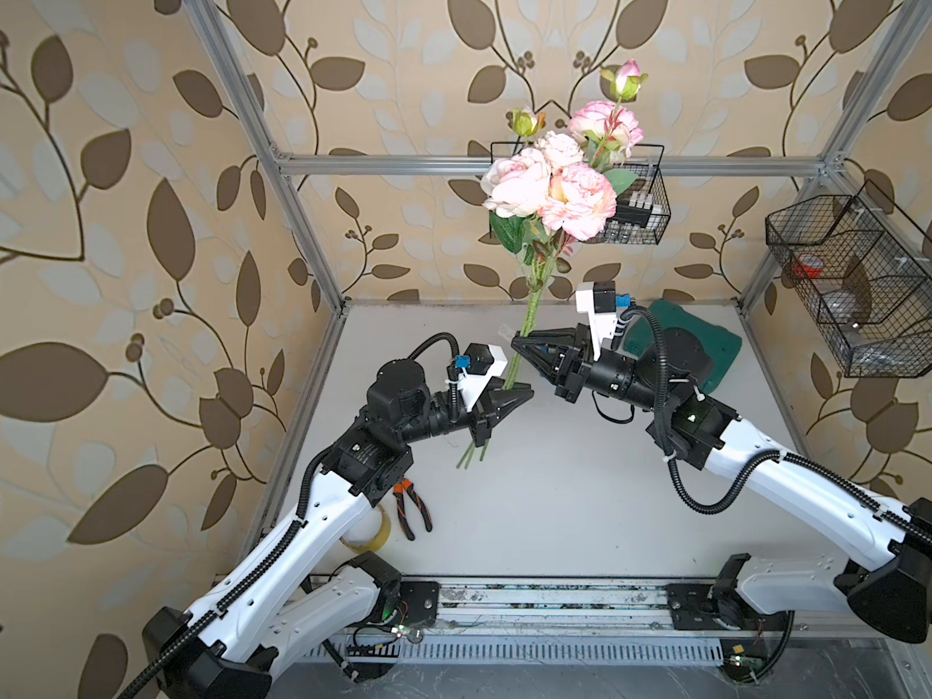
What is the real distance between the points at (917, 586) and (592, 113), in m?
0.525
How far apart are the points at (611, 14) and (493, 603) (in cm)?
105.2
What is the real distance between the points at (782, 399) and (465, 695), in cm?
94.9
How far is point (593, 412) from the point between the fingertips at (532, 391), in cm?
9.3
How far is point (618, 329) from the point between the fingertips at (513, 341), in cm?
13.6
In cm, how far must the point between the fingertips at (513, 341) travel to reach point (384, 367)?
16.6
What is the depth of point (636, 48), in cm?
77.9
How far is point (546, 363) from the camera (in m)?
0.576
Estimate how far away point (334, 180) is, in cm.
98.1
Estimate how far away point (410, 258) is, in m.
1.141
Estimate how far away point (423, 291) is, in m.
1.233
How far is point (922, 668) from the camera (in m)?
0.703
